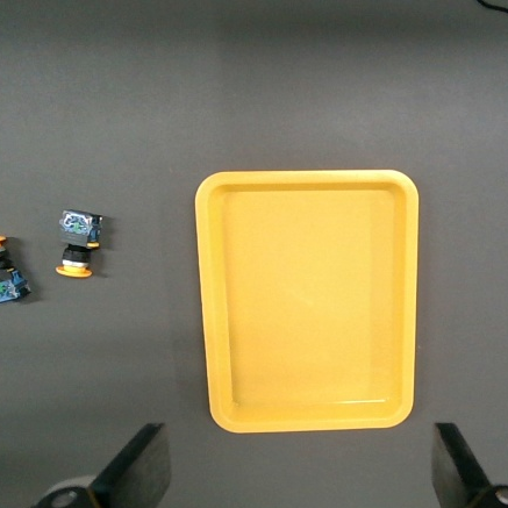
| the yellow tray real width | 26 centimeters |
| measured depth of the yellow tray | 57 centimeters |
